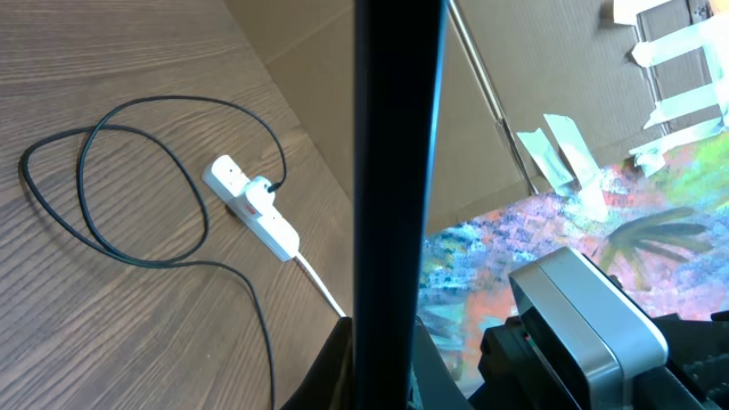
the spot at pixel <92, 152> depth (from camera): 420 millimeters
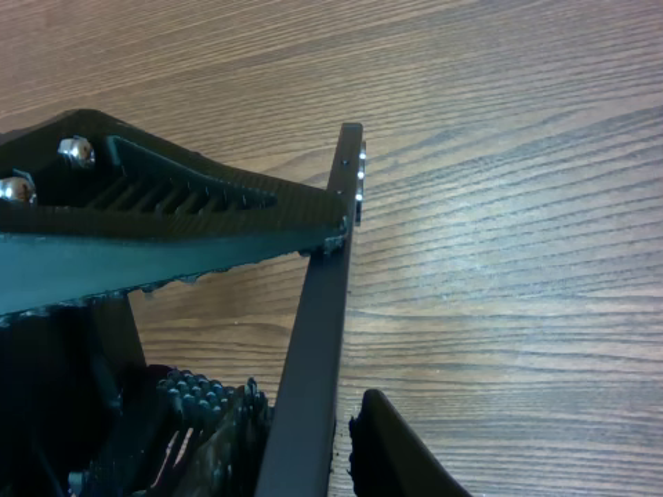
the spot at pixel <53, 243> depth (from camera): 70 millimeters
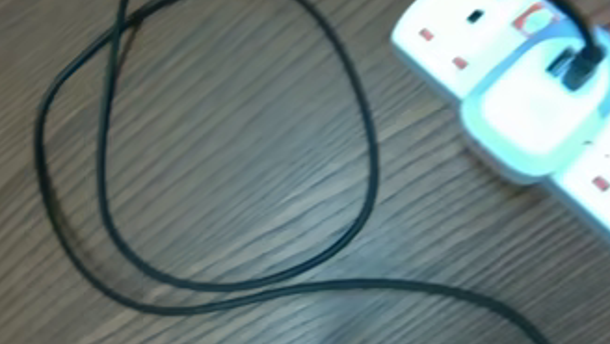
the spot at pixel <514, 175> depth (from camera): 279 millimeters
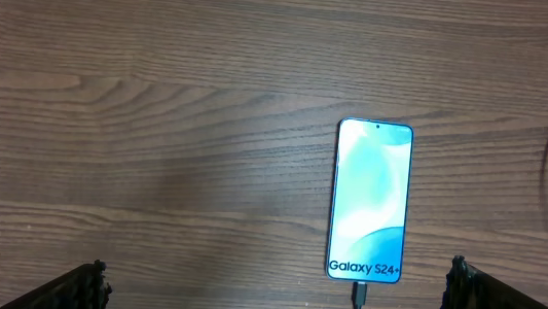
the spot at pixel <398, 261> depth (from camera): 326 millimeters
